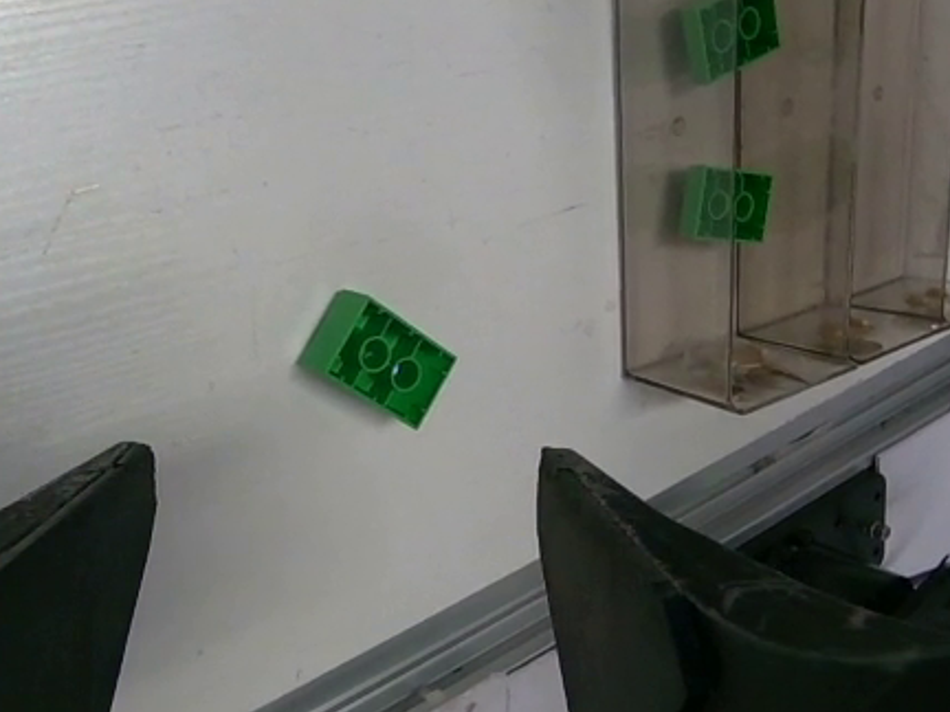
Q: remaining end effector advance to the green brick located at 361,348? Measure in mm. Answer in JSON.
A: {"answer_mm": 116}
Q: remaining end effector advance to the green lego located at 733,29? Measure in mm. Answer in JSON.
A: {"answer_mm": 253}
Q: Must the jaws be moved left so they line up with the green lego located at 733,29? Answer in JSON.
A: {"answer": false}
